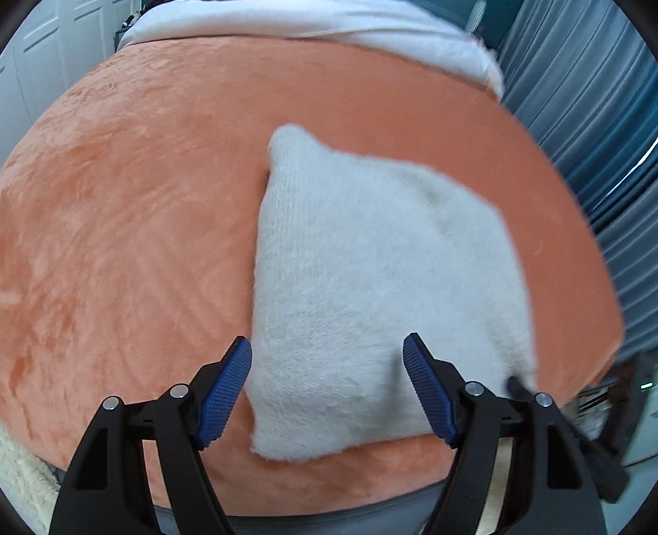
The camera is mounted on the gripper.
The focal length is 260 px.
[request] What is the direct line distance between the spot at pixel [224, 236] and the spot at pixel [121, 140] (centimeters)? No need to be exact. Use a full sentence.
[reply] The distance separating the spot at pixel [224, 236] and the spot at pixel [121, 140] is roughly 25 cm.
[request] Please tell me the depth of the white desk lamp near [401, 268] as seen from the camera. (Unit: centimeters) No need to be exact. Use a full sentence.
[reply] I can't answer that: there isn't a white desk lamp in the photo.
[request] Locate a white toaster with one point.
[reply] This image doesn't seem to have a white toaster in it.
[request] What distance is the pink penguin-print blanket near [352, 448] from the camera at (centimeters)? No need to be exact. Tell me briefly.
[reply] There isn't a pink penguin-print blanket in this view.
